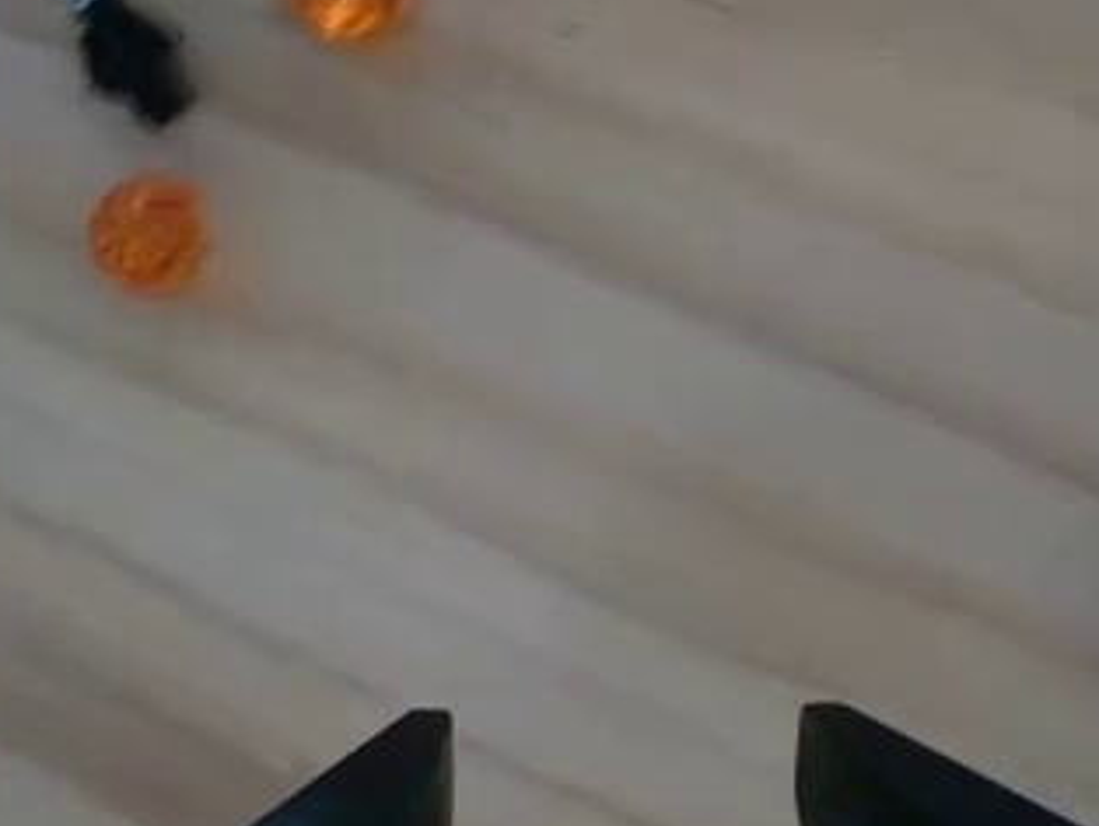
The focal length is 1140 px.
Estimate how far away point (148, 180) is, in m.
0.233
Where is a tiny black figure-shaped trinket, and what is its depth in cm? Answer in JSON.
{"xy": [131, 40], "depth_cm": 23.1}
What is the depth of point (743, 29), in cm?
21.0
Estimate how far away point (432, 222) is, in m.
0.224
